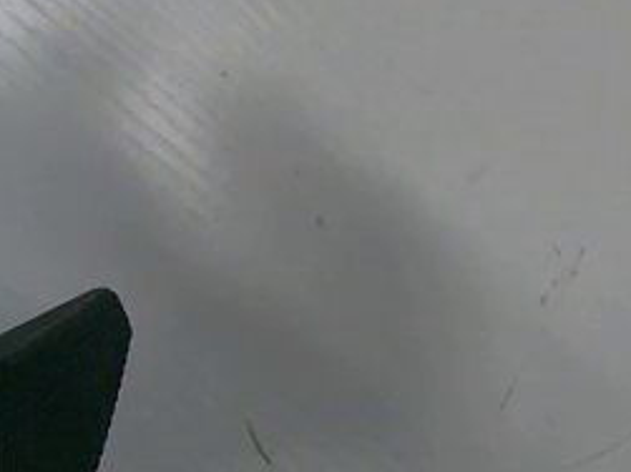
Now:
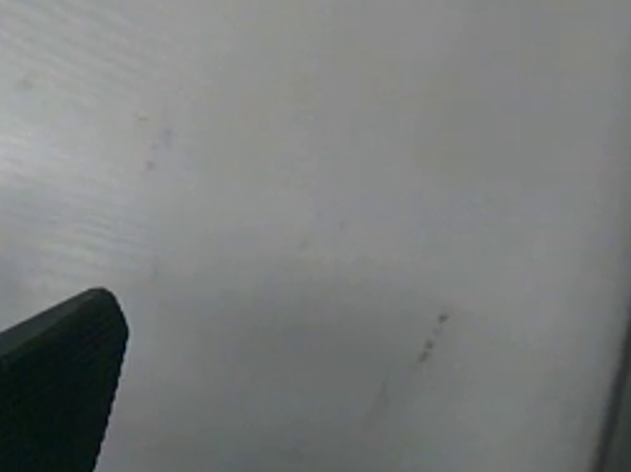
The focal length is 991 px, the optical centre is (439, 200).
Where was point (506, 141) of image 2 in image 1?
out of view
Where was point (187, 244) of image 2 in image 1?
[543, 389]
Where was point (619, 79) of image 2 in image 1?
out of view
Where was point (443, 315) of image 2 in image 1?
out of view
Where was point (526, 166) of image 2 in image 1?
out of view
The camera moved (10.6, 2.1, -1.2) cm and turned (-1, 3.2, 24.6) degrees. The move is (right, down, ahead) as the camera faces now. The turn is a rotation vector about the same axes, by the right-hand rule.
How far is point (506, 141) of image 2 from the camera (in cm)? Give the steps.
In image 1: out of view, so can't triangulate
Depth ~ 33.4 cm
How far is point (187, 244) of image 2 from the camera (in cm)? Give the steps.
In image 1: (543, 389)
Lens distortion: small
Corrected for the turn = (543, 389) rotated by (1, -3.2, -24.6) degrees = (554, 322)
Shift in x = 554 - 187 = 367 px
Pixels from centre = 554 - 439 = 115 px
Depth = (focal length * move right - pixels from centre * move ahead) / shift = (991 * 10.6 - 115 * (-1.2)) / 367 = (10504.6 - (-138)) / 367 = 10642.6 / 367 = 29.0 cm
